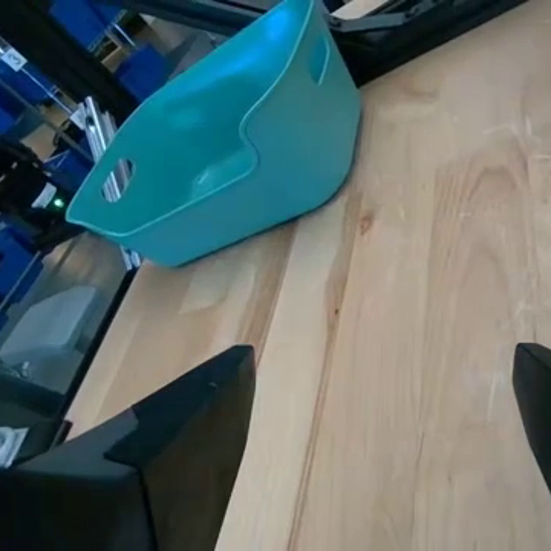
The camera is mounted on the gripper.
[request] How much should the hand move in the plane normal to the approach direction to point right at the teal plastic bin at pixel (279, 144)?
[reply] I'd say 42 mm left and 28 mm up.
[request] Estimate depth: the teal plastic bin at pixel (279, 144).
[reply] 267 mm or so.
